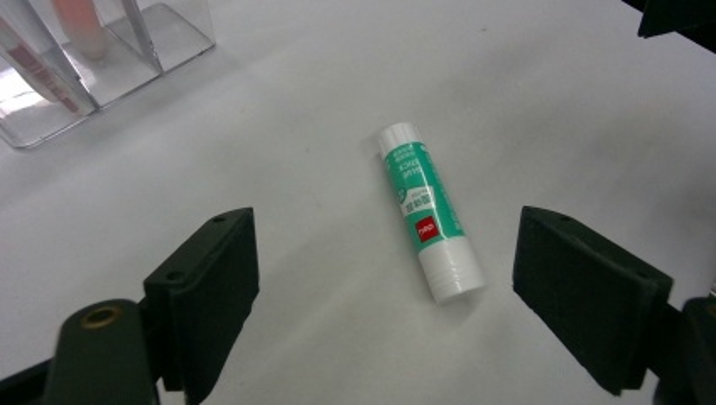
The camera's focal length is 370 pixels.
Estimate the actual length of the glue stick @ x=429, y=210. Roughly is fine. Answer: It measures roughly 10 cm.
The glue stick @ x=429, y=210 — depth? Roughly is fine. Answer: 18 cm, roughly.
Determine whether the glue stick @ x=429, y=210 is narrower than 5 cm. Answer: yes
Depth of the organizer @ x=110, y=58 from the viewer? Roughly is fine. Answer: 19 cm, roughly.
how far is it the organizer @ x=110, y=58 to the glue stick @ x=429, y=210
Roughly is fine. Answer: My estimate is 18 cm.
